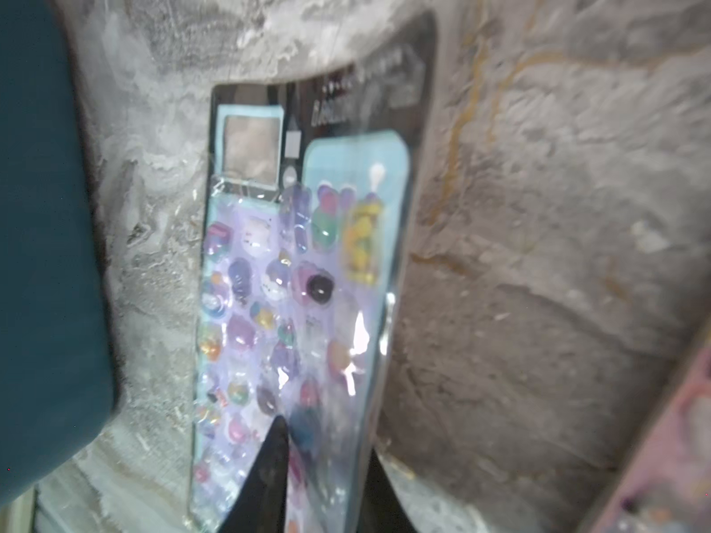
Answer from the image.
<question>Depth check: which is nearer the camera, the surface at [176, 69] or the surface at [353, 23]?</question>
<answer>The surface at [353, 23]</answer>
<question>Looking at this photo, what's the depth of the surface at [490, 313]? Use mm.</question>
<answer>87 mm</answer>
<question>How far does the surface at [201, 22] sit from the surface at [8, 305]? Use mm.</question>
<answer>129 mm</answer>
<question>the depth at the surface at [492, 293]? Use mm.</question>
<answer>86 mm</answer>
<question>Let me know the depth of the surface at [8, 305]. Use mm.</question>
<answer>104 mm</answer>
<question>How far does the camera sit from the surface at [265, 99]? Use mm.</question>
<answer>96 mm</answer>
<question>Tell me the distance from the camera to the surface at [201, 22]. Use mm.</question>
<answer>101 mm</answer>
